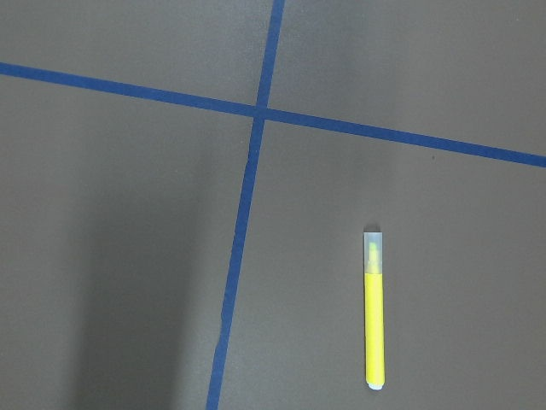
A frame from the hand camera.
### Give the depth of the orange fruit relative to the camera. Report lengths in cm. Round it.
no orange fruit visible

